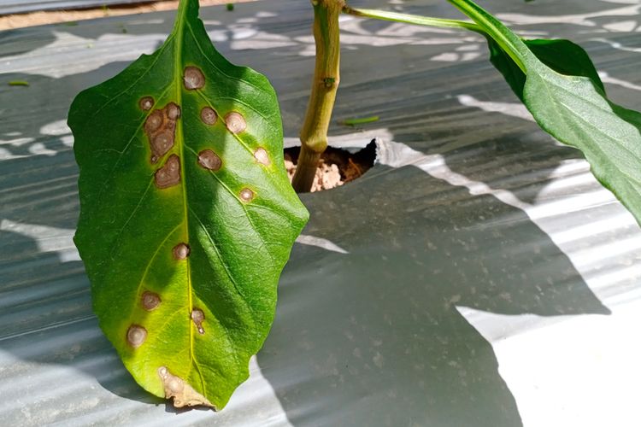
### Depth to the brown spot on leaf located at x=161, y=130, please. [inches] Number only.
12.1

### how big is the dried leaf tip located at x=181, y=390 lengthwise
[inches] Number only.
0.9

### How wide must the gripper open to fit around the brown spot on leaf located at x=161, y=130? [inches] Number only.
0.4

### What's the camera's distance to the dried leaf tip located at x=181, y=390? [inches] Number only.
12.1

### To pick up the dried leaf tip located at x=181, y=390, how wide is it across? [inches] Number only.
0.4

### Along the viewing direction, how far away is the green stem located at x=413, y=20? [inches] Number only.
13.2

### Give me the longest visible dimension of the brown spot on leaf located at x=161, y=130. [inches] Number only.
0.9

